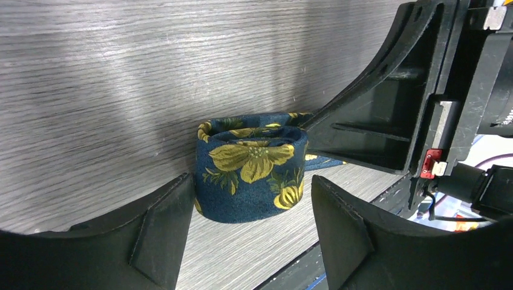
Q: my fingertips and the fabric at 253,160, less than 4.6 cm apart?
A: yes
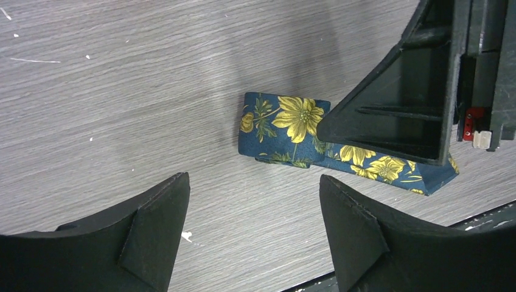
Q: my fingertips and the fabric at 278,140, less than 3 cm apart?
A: no
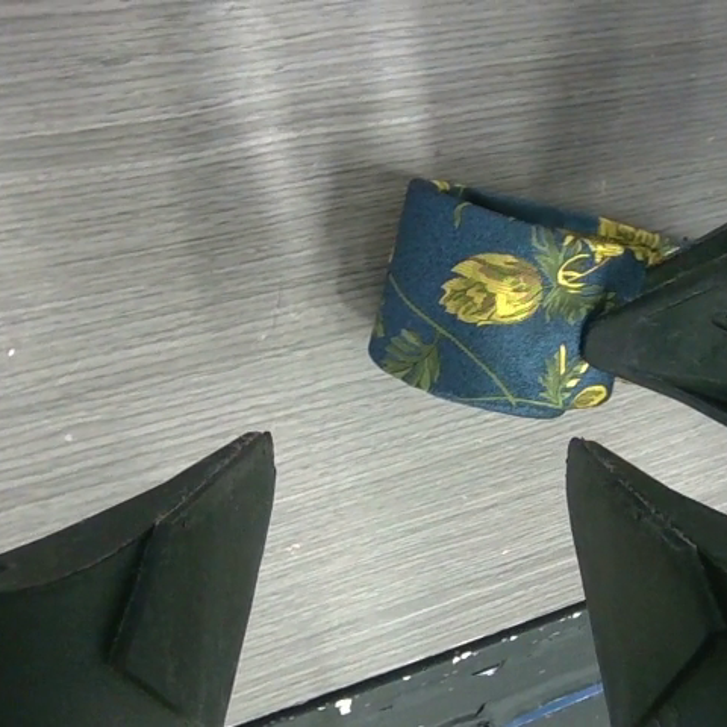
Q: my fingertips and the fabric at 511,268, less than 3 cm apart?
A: no
